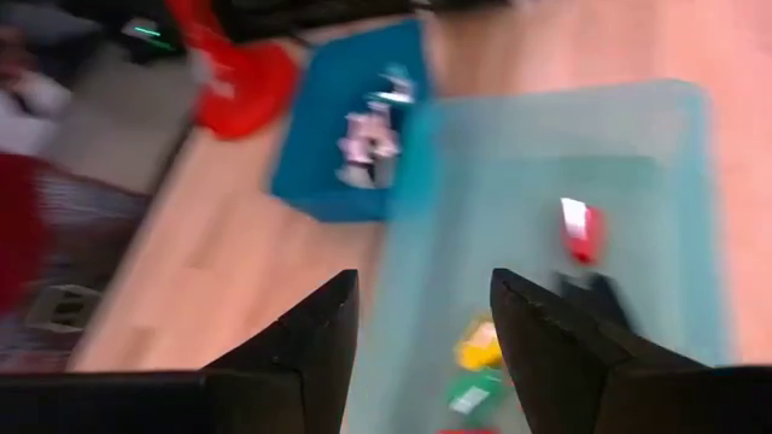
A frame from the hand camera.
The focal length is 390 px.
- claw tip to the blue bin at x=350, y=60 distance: 14.4 inches
